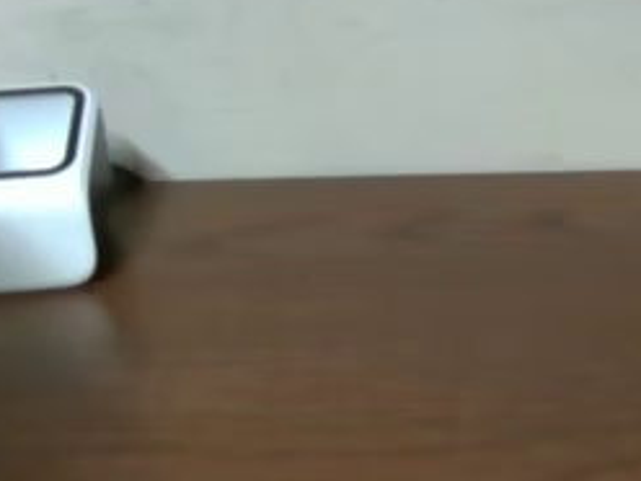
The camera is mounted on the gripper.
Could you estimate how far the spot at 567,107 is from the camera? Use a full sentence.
The distance between the lens and the spot at 567,107 is 0.563 m.
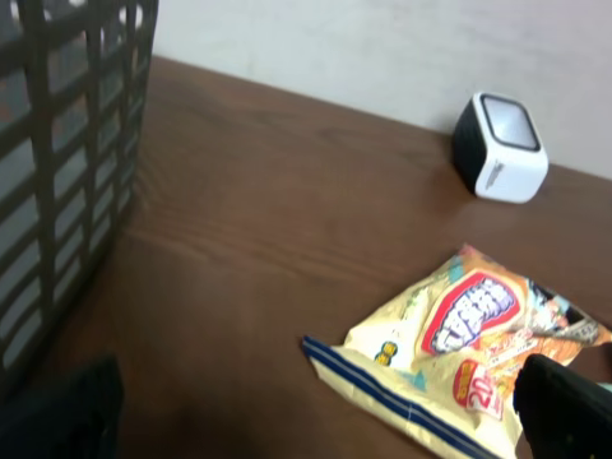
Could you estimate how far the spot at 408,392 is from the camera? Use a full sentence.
The distance between the lens and the spot at 408,392 is 0.222 m.
